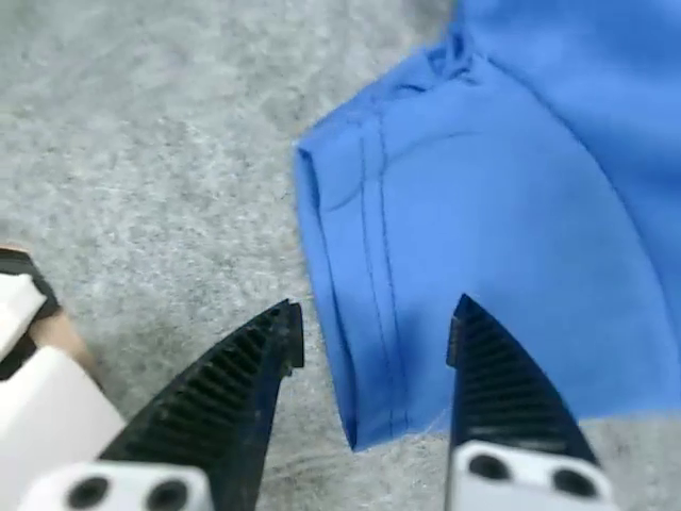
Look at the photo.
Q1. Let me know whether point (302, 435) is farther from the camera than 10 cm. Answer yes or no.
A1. yes

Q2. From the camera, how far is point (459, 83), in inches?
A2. The depth is 4.8 in.

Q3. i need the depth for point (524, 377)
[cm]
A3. Maybe 9.6 cm.

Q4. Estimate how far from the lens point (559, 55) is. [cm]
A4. Somewhere near 11.7 cm.

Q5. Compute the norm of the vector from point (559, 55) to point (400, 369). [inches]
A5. The distance is about 4.0 in.

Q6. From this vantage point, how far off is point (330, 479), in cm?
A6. I'd say 19.0 cm.

